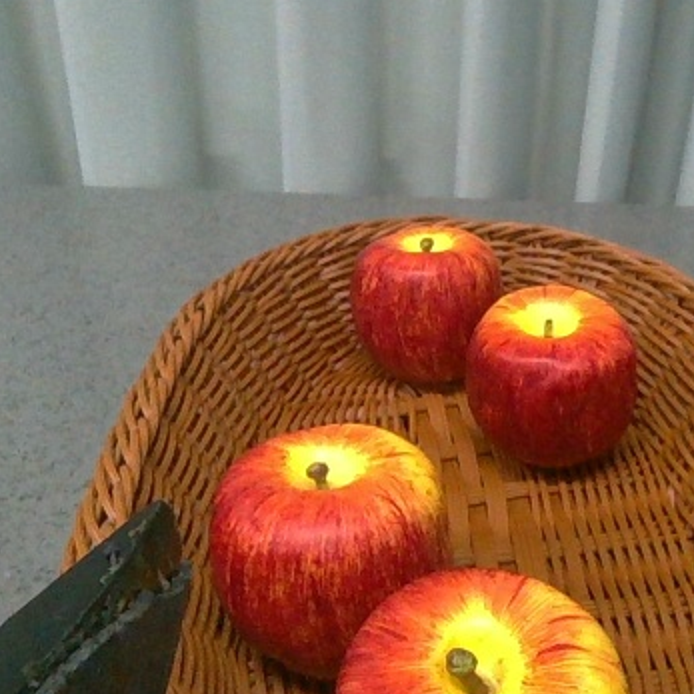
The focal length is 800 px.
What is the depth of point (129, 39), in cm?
61.0
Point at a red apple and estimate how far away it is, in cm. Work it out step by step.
Pixel: (425, 281)
Edges: (425, 227), (425, 383)
Span in pixels = 383 − 227 = 156 px
Physical span ≈ 7.3 cm
Distance = focal length × physical span ÷ span in pixels = 800 × 7.3 ÷ 156 = 37.4 cm
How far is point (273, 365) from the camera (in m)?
0.37
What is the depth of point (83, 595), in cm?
7.8
